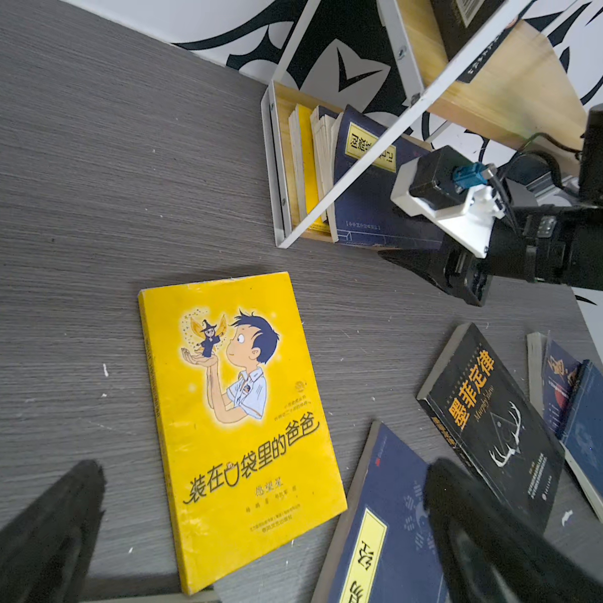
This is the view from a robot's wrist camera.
If I tell you to grab whichever is farther right in the image, which do you take, the black book at x=472, y=398 or the yellow cartoon book at x=251, y=470?
Answer: the black book
If the aim is to nudge the yellow cartoon book at x=251, y=470 so it ends up further from the black book at x=472, y=398, should the gripper contact the yellow cartoon book at x=251, y=470 on its left or right side from the camera's perspective?
Answer: right
